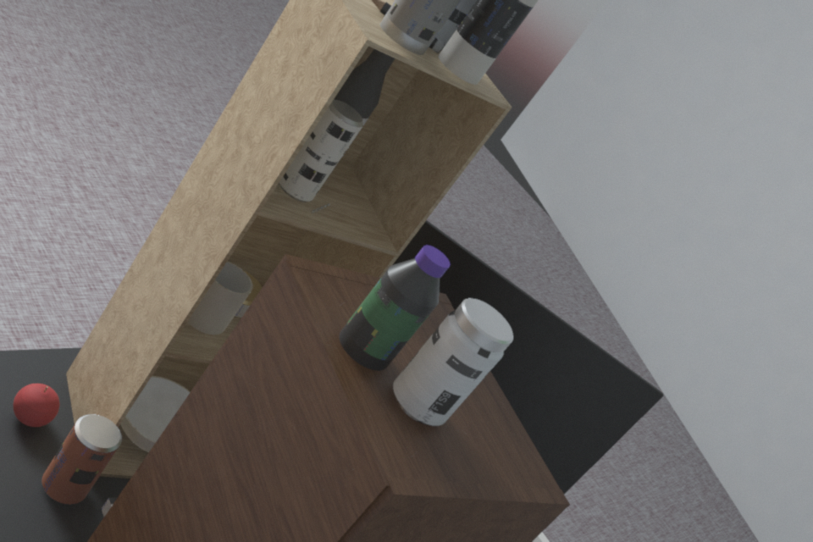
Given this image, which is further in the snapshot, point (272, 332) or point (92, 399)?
point (92, 399)

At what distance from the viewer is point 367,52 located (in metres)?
1.306

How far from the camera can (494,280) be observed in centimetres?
148.0

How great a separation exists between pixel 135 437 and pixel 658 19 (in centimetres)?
535.3

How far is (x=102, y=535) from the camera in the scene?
3.771ft

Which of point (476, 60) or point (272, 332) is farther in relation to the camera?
point (476, 60)

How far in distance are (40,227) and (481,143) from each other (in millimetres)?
2298

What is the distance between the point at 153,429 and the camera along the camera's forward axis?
1514mm

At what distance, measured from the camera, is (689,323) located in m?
5.142

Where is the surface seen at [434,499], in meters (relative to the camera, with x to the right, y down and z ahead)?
(0.024, 0.196, 0.816)

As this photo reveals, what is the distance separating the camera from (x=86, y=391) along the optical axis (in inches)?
56.39

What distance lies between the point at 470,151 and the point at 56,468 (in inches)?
27.81

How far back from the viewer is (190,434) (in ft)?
3.414

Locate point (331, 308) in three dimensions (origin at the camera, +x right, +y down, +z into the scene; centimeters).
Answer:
(-7.5, 3.8, 94.9)

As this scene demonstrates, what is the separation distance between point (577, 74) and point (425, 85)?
5.411 m

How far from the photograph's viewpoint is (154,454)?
1.093 m

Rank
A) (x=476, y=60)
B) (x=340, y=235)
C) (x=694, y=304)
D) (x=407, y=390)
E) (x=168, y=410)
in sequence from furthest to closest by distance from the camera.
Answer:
(x=694, y=304) → (x=168, y=410) → (x=340, y=235) → (x=476, y=60) → (x=407, y=390)

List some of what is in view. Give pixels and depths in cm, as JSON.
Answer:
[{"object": "bottle", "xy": [395, 310], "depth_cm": 87.2}]
